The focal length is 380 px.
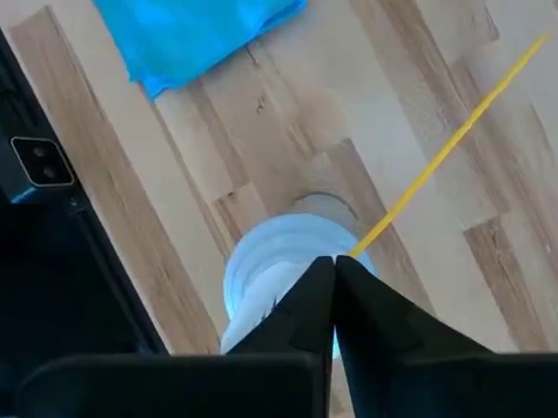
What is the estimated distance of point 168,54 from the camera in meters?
0.31

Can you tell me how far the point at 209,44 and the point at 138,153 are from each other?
4.39 inches

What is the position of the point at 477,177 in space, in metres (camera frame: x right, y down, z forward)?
(0.156, -0.025, 0.292)

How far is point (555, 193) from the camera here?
283 mm

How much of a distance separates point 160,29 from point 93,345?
0.29m

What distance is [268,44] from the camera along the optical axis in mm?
308

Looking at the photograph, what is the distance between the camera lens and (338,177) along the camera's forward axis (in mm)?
310

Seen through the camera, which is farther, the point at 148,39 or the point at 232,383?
the point at 148,39

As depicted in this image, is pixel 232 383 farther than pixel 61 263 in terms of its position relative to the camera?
No

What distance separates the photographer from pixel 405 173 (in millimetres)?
301

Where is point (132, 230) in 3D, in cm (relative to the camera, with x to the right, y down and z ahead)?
(-13.1, 1.9, 34.8)

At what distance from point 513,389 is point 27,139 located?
36.1 centimetres

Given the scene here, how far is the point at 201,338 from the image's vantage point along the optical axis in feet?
1.14

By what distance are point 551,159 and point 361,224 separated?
0.504 feet

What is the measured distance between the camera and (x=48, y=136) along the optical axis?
34.9 cm

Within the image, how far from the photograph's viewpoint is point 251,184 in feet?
1.06

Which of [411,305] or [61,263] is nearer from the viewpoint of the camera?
[411,305]

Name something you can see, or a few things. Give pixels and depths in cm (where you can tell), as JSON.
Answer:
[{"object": "spray can", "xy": [277, 274]}, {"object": "cloth", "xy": [190, 32], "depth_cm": 30.6}]
